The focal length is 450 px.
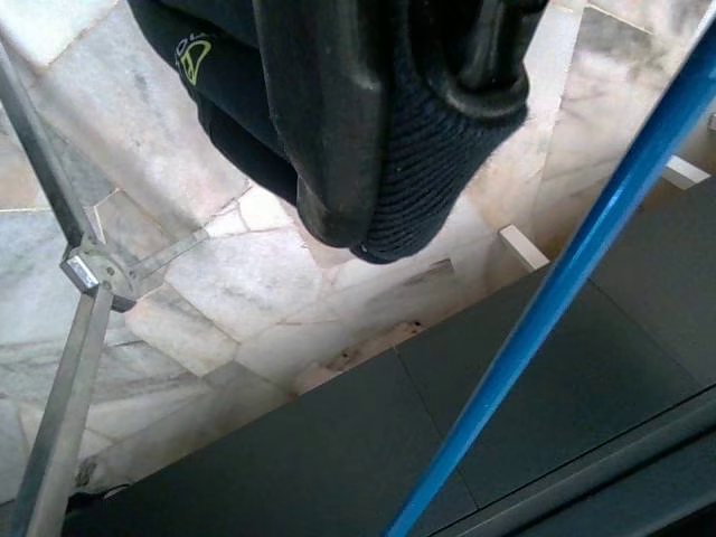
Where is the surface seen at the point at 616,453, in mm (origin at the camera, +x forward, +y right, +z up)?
(647, 372, -254)

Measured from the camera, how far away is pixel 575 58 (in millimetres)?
854

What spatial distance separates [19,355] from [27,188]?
0.374 metres

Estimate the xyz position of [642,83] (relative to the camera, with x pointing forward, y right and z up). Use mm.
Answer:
(951, 602, 414)

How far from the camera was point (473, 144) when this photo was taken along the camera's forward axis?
0.062m

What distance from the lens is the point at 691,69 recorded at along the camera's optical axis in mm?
71

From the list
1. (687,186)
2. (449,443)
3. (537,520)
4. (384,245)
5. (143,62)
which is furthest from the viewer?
(687,186)

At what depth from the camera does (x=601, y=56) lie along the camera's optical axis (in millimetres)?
870

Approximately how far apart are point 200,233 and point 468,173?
0.814m

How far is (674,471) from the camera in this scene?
0.724 meters

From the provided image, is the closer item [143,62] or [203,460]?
[143,62]

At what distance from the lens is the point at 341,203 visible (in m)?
0.071

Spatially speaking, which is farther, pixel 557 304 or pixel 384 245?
pixel 557 304

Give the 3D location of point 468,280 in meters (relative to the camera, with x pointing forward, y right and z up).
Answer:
(1.184, 0.286, -0.007)

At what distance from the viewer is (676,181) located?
1.021m

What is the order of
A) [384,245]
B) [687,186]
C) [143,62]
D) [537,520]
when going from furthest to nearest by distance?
1. [687,186]
2. [537,520]
3. [143,62]
4. [384,245]

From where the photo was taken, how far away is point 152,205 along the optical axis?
0.758 meters

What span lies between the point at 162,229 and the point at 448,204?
812 mm

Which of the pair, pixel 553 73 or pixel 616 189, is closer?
pixel 616 189

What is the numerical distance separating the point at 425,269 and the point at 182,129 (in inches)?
24.84

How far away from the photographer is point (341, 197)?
0.069 metres

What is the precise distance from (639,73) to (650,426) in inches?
28.27

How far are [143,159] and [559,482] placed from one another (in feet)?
2.601
